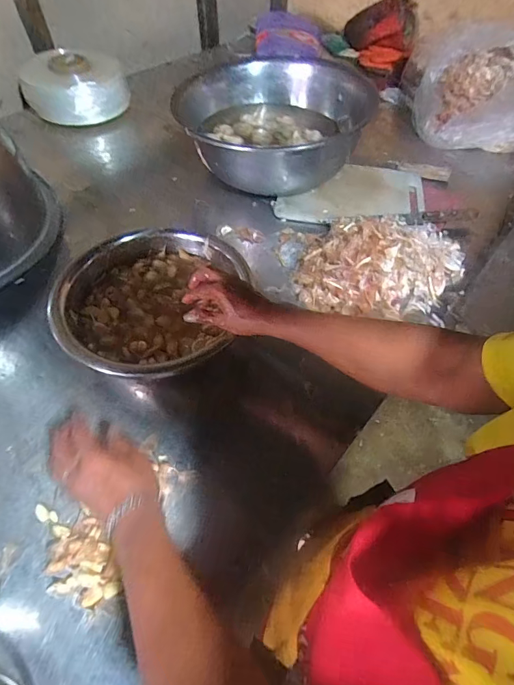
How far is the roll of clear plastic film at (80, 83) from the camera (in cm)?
100.3
